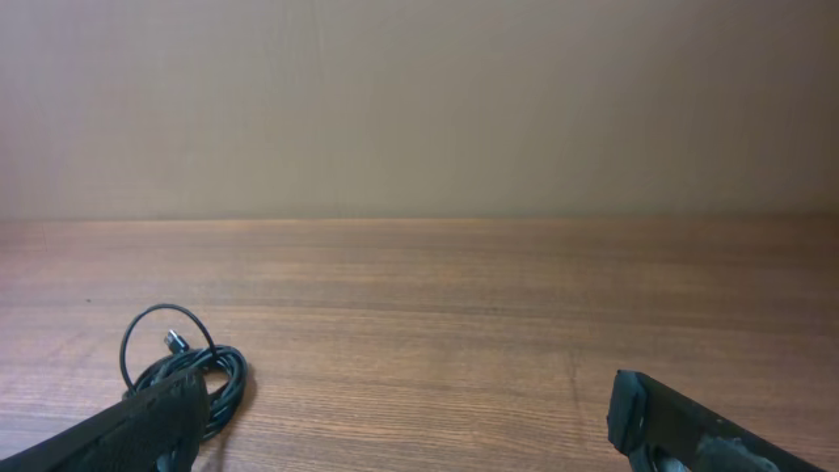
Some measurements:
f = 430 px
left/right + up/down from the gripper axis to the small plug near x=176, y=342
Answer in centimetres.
22.4 cm to the left, 18.4 cm down.
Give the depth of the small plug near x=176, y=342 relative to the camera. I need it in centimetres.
39.3 cm.
